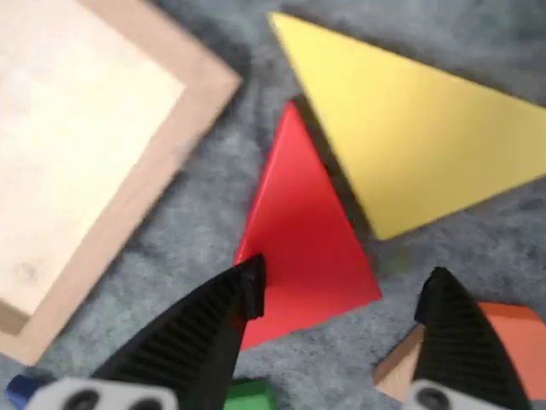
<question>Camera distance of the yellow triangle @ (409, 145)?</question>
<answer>Estimated at 0.102 m.</answer>
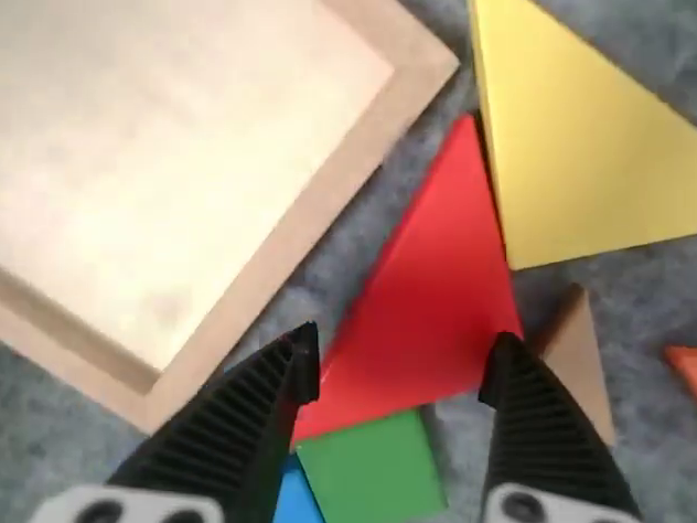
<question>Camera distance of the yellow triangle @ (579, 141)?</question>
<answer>Estimated at 0.110 m.</answer>
